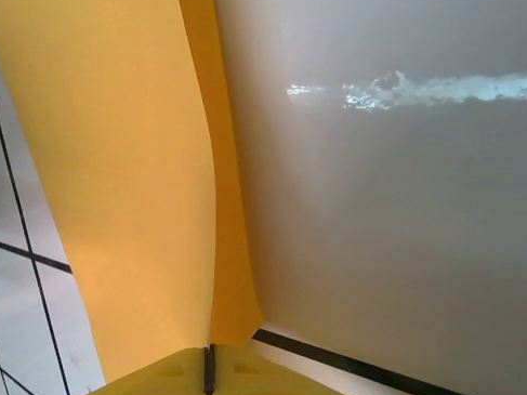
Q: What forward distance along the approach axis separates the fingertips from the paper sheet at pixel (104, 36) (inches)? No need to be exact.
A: 2 in
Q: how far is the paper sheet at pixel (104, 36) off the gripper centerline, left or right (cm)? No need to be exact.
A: left by 3 cm
